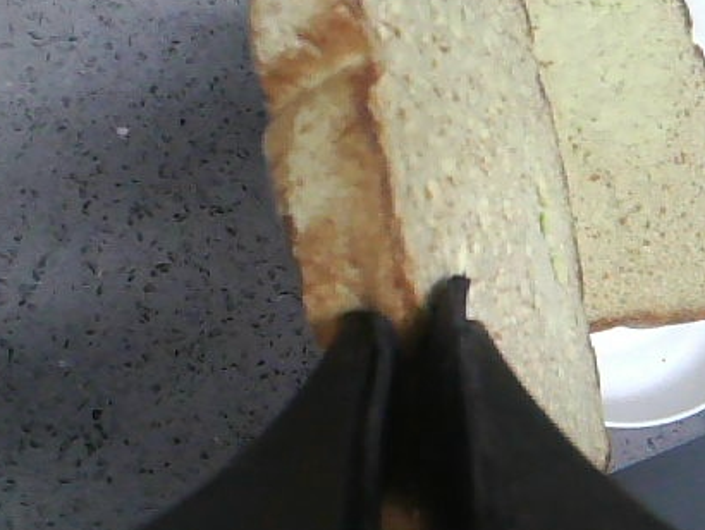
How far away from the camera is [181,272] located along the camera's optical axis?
0.809 ft

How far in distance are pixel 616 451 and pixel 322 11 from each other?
21.7cm

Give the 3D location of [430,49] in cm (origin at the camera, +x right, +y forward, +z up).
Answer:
(1.3, 13.5, 3.5)

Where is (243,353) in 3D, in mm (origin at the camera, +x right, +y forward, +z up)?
(-31, 250, -25)

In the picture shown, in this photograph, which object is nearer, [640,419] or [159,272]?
[159,272]

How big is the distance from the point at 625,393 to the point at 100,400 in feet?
0.536

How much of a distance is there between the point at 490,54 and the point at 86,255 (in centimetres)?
13.4

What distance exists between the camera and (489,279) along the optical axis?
5.46 inches

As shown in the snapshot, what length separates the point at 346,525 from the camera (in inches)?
2.77

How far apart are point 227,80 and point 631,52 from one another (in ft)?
0.463

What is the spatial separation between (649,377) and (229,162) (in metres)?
0.158

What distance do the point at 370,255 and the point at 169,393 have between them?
137mm

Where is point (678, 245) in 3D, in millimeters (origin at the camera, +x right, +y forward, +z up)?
(113, 285, 7)

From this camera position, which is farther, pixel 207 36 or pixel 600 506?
pixel 207 36

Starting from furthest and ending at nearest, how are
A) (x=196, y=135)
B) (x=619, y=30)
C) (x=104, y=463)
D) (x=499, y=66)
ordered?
(x=619, y=30) → (x=196, y=135) → (x=104, y=463) → (x=499, y=66)

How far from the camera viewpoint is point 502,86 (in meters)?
0.156

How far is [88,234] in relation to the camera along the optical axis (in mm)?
239

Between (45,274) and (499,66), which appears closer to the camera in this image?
(499,66)

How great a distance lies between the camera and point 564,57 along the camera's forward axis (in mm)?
276

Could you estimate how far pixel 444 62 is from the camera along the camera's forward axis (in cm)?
13.8

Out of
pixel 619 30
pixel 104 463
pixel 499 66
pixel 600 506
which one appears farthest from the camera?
pixel 619 30

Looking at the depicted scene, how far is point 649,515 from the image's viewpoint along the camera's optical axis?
0.243 ft

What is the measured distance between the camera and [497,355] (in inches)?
4.25
